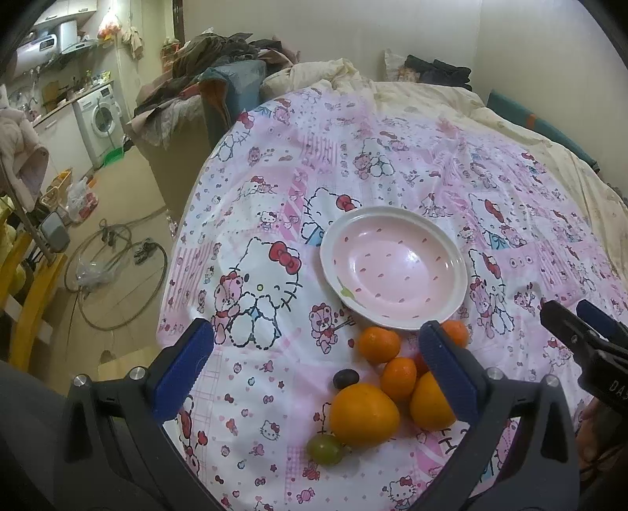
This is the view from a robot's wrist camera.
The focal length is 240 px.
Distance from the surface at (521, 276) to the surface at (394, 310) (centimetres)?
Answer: about 25.2 cm
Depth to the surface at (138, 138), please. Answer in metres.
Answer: about 0.584 m
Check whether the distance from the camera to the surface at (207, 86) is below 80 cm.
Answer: yes
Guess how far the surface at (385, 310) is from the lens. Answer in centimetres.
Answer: about 26.6 cm
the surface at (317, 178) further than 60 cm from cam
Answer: no
